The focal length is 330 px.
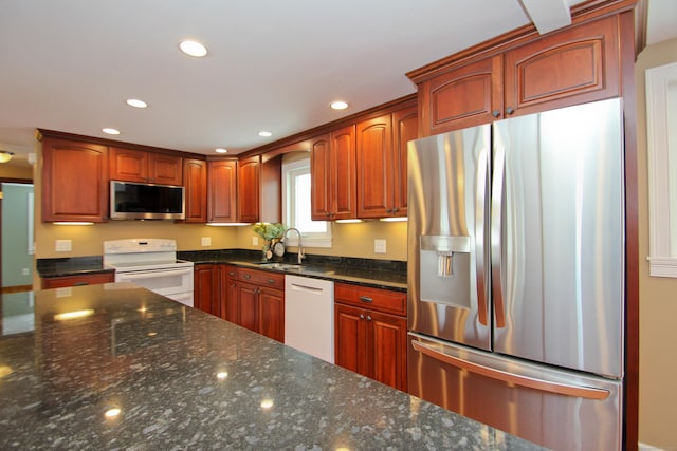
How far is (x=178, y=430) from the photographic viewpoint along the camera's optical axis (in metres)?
0.51

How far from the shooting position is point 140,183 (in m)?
3.72

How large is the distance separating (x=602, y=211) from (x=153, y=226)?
4373mm

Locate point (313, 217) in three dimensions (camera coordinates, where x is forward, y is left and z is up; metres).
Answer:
(3.15, 0.24, 0.08)

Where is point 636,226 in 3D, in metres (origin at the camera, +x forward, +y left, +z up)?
(1.33, -1.19, 0.00)

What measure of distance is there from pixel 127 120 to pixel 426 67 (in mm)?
2556

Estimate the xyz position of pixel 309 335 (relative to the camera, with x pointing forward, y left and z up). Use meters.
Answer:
(2.75, 0.24, -0.91)

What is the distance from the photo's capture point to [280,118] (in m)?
2.88

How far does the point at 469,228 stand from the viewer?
1.65 meters

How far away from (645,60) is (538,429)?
201 centimetres

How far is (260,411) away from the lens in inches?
22.1

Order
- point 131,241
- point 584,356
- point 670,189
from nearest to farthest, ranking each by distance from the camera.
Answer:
point 584,356 → point 670,189 → point 131,241

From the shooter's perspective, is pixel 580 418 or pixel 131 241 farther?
pixel 131 241

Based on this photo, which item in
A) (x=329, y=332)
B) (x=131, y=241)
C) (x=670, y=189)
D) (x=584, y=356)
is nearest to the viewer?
(x=584, y=356)

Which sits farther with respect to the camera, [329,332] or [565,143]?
[329,332]

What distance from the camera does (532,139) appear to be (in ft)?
4.85

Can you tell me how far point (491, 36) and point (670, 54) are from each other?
1.02 m

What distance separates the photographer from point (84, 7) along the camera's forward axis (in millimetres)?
1438

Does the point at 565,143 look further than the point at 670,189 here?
No

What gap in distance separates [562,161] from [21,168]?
22.5ft

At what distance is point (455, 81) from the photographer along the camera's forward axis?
1855 mm

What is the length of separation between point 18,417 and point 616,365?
180 cm

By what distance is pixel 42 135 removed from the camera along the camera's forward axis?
10.4ft
